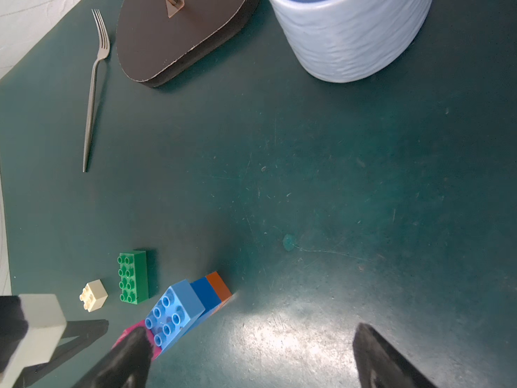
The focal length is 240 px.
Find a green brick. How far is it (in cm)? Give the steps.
Position in the image: (132, 260)
Opposite edges: (120, 278), (147, 276)
Apparent span = √((147 − 120)² + (278 − 276)²) = 27 px
Actual span ≈ 3.9 cm
Distance = focal length × actual span ÷ apparent span = 240 × 3.9 ÷ 27 = 34.7 cm
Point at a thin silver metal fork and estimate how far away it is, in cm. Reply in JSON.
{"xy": [104, 41], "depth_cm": 36.8}
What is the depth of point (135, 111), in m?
0.343
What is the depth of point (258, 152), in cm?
24.4
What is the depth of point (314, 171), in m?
0.216
